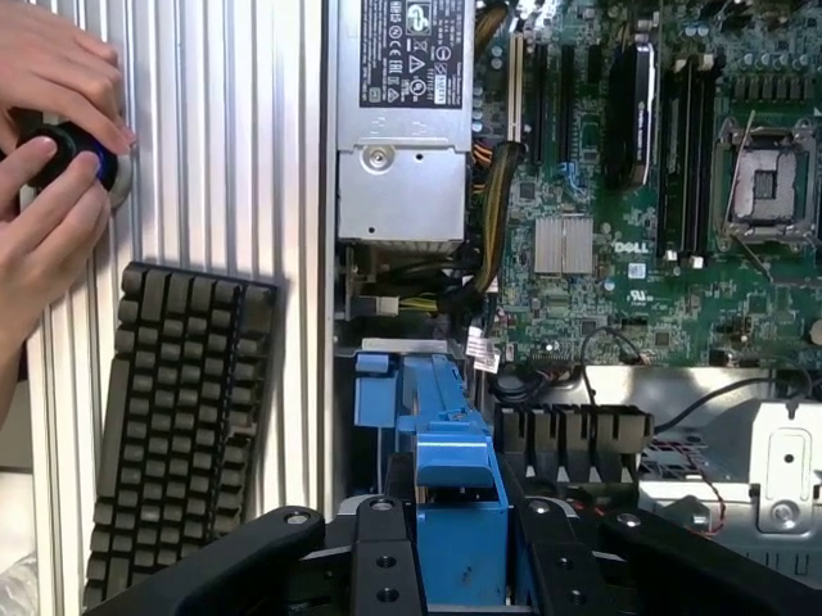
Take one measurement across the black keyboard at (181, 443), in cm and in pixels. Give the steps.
Real size ≈ 12.2 cm
Opposite edges: (104, 434), (252, 453)
Size in pixels = √((252 - 104)² + (453 - 434)²) = 149 px
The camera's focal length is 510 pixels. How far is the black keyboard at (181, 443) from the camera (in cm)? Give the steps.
Distance from the camera = focal length × real size / size in pixels = 510 × 12.2 / 149 = 41.8 cm
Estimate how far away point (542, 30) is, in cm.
38.7
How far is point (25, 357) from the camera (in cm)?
44.3
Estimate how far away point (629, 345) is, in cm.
39.0
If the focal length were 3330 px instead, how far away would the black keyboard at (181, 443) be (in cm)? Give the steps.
Distance from the camera = focal length × real size / size in pixels = 3330 × 12.2 / 149 = 272.7 cm
